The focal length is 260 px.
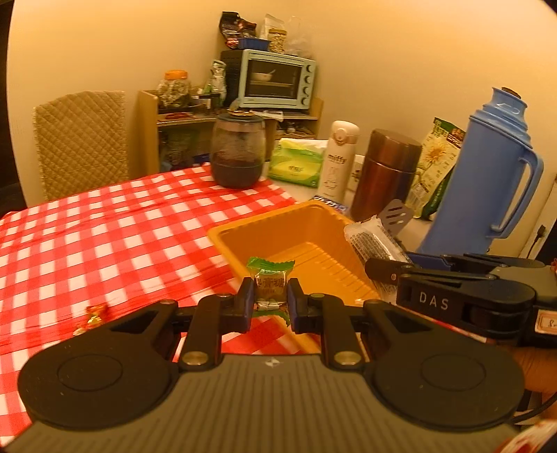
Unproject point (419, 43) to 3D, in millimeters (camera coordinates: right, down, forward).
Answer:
(617, -734, 758)

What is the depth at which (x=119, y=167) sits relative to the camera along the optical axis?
0.995 metres

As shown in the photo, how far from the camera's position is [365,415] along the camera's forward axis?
0.129ft

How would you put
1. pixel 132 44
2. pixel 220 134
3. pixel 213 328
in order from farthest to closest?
pixel 132 44
pixel 220 134
pixel 213 328

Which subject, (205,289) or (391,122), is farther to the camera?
(391,122)

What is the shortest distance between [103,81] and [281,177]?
1041 millimetres

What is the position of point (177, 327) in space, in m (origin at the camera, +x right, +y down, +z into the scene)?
(-0.036, 0.041, 0.089)

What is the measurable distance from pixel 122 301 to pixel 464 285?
0.351 m

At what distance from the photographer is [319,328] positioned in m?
0.095

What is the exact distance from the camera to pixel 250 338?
277mm

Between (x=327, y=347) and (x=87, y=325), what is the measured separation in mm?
293

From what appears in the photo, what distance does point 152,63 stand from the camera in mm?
1032

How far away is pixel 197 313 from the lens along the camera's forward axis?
0.087 m

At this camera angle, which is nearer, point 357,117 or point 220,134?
point 220,134

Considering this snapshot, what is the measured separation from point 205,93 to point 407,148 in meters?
0.996

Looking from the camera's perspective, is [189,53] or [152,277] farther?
[189,53]

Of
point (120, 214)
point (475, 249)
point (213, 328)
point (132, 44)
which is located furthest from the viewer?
point (132, 44)

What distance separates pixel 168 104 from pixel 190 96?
10.8 cm

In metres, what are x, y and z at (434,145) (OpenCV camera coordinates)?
(0.435, -0.196, 0.570)

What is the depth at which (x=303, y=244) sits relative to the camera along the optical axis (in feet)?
1.447

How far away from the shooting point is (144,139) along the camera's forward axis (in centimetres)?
106.7

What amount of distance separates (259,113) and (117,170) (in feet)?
2.328

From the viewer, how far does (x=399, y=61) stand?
2.858 feet
